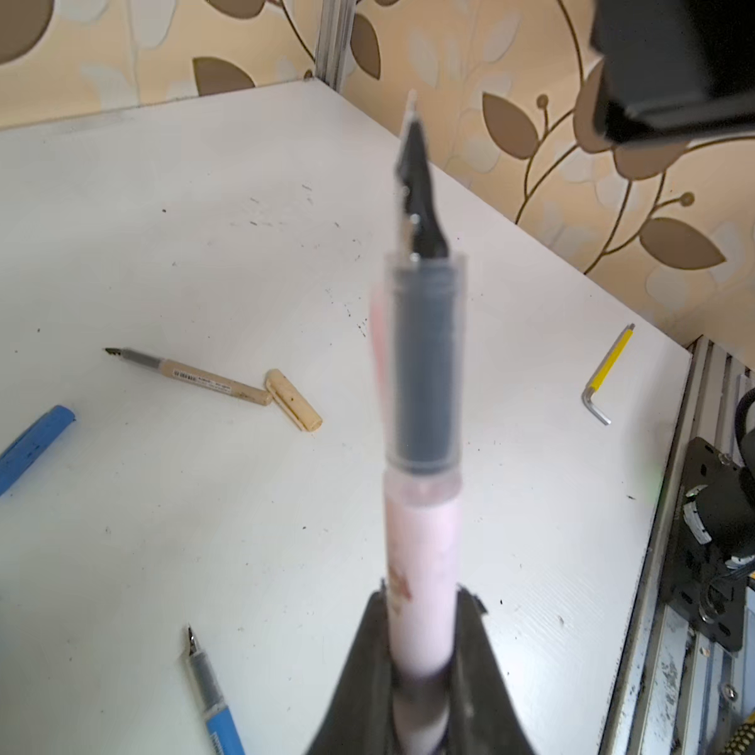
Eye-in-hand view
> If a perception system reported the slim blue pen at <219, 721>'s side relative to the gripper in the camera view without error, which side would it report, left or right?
left
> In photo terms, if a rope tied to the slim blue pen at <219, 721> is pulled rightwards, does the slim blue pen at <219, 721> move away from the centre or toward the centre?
toward the centre
